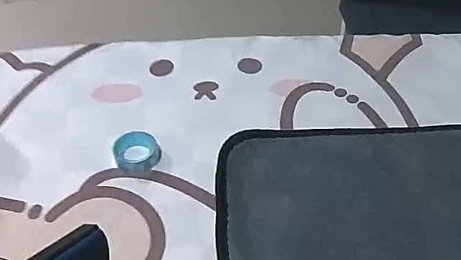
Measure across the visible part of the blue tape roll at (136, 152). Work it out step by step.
Actual size ~ 3.8 cm
Edge pixels: (115, 159), (157, 144)
Apparent size = sqrt((157 - 115)**2 + (159 - 144)**2) = 45 px
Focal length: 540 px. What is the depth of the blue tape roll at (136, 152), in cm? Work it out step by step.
Distance from the camera = focal length * actual size / apparent size = 540 * 3.8 / 45 = 45.6 cm
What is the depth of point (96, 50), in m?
0.545
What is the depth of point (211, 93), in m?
0.506
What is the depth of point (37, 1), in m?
1.988
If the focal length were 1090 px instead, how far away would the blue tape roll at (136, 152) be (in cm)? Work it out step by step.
Distance from the camera = focal length * actual size / apparent size = 1090 * 3.8 / 45 = 92.0 cm
